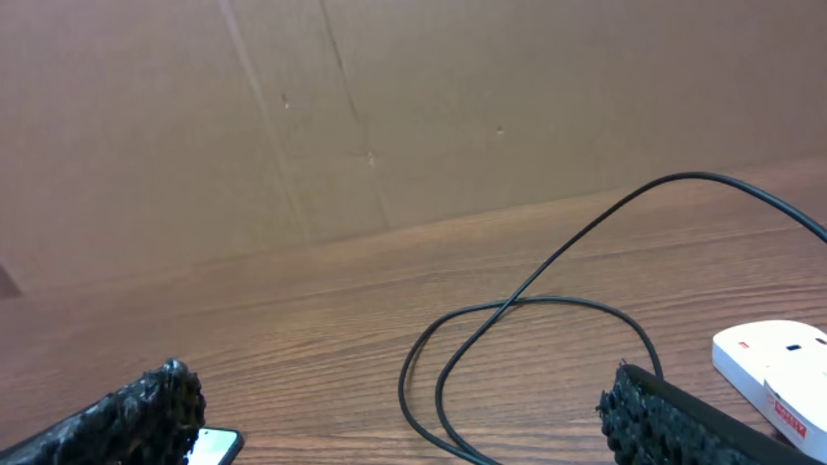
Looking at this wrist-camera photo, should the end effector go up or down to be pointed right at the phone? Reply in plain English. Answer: Direction: down.
